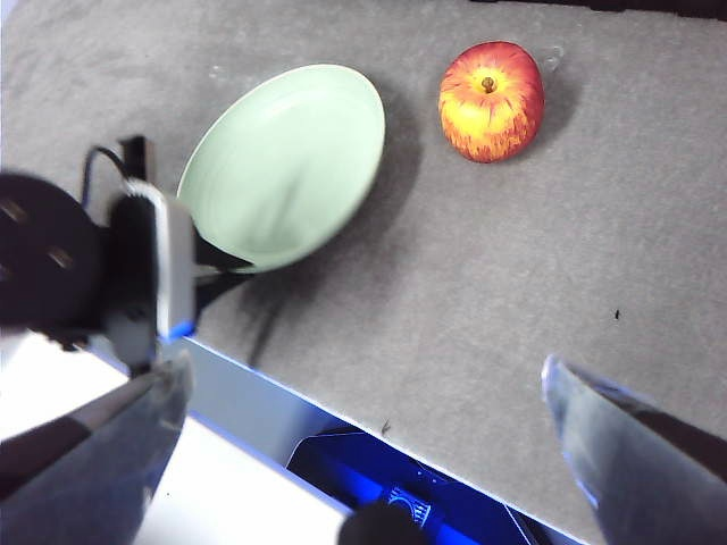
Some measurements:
Of the two, the apple at (491, 101) and the green plate at (285, 159), the one nearest the camera is the apple.
The apple at (491, 101) has a width of 66 millimeters.
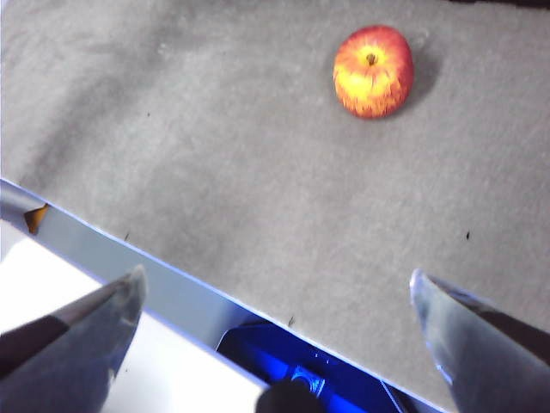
Of the two, the streaked apple at (374, 70) and the rough table at (216, 155), the one nearest the camera is the streaked apple.
The streaked apple at (374, 70) has a width of 67 millimeters.
